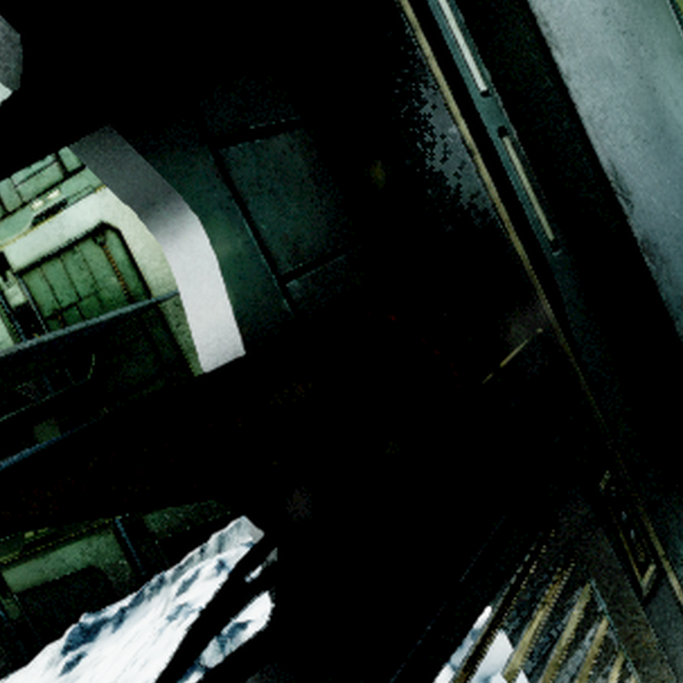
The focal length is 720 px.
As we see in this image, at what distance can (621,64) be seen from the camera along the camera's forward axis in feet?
6.18

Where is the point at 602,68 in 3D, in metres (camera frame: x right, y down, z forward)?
(0.64, -0.67, 1.74)

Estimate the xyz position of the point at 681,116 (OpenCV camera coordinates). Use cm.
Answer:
(107, -72, 224)

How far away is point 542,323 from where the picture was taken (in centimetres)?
131

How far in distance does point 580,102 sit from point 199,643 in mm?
1313

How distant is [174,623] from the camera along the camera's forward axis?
163 inches

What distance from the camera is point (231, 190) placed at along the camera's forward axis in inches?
43.3

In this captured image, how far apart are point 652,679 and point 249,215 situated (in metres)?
1.09

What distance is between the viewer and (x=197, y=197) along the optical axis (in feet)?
3.43

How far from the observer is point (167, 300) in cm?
601

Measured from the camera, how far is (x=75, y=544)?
688cm

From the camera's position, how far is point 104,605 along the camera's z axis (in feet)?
23.0

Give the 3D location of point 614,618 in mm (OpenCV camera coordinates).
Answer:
(492, 496, 1317)

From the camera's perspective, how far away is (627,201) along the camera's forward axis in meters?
1.57
